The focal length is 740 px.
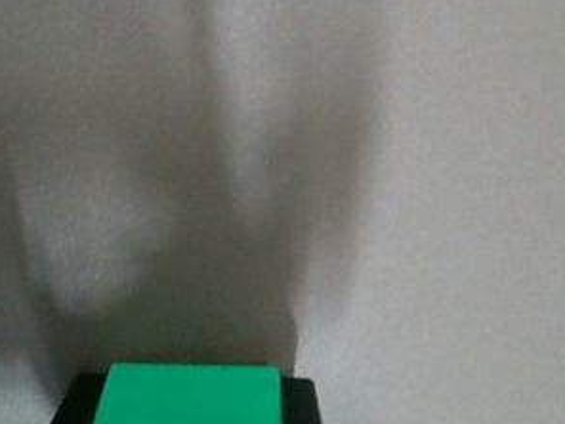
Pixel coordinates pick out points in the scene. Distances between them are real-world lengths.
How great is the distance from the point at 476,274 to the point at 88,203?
0.09 m

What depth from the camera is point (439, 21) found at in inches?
5.58

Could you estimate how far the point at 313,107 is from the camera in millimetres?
144

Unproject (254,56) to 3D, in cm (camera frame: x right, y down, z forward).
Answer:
(-0.5, -2.9, 13.7)

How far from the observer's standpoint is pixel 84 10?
12.7cm

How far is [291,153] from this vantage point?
0.481 feet

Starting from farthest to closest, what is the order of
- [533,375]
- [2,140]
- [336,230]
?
[533,375] → [336,230] → [2,140]

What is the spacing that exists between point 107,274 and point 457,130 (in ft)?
0.25

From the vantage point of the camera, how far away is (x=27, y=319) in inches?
5.88

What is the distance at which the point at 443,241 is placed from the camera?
162 millimetres

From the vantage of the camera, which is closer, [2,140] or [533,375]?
[2,140]

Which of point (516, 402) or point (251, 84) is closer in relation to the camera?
point (251, 84)

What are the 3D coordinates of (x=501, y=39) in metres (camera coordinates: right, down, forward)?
(0.043, -0.034, 0.146)

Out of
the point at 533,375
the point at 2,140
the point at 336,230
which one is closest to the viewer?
the point at 2,140

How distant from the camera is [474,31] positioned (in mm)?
144

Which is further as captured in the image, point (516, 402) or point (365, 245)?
point (516, 402)

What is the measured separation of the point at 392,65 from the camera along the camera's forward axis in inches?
5.65

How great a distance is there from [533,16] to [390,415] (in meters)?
0.10

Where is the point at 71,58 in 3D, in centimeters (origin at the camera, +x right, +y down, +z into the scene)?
(-3.8, -2.8, 13.0)

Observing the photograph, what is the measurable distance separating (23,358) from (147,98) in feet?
0.20

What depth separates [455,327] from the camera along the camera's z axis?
6.74 inches

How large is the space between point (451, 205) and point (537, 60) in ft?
0.11

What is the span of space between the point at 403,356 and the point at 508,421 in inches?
1.41
